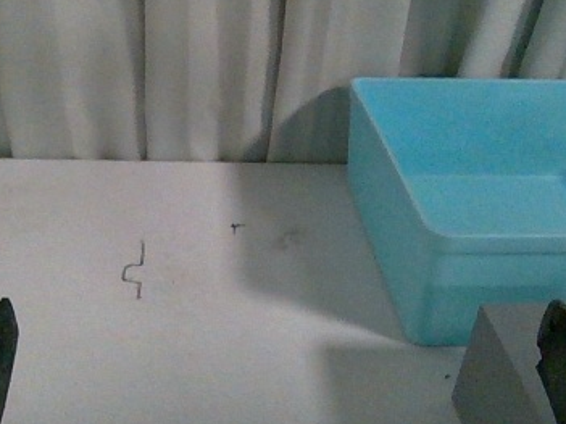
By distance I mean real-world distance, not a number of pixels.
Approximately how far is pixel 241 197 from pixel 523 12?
30.2 cm

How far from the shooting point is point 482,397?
38.3 cm

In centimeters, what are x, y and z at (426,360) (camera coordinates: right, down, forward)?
(9.5, 9.9, 45.4)

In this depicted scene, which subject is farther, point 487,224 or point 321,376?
point 487,224

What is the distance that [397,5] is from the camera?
55.8 centimetres

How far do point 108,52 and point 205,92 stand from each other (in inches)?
3.77

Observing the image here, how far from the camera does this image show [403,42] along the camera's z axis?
0.60 m

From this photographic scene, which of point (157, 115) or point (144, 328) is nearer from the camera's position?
point (144, 328)

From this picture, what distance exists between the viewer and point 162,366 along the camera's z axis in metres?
0.43

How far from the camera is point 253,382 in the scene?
1.391 feet

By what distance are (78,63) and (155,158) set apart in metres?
0.13

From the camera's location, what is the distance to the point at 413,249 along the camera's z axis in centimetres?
43.5

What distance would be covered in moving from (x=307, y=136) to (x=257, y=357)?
0.26 m

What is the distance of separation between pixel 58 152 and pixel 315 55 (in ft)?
0.88

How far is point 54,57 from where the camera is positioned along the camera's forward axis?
54.6 cm

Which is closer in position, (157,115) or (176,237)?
(176,237)

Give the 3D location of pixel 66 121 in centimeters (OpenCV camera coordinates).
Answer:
(-20.7, -8.6, 59.4)

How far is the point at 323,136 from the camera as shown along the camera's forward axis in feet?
2.09

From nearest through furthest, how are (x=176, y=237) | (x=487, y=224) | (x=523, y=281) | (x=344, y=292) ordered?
(x=523, y=281) → (x=344, y=292) → (x=176, y=237) → (x=487, y=224)

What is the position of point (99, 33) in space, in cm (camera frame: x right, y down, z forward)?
(-16.1, -15.6, 54.1)

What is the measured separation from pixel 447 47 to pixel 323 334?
30.3 cm

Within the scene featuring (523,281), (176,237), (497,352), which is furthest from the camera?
(176,237)

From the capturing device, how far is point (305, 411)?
0.41m
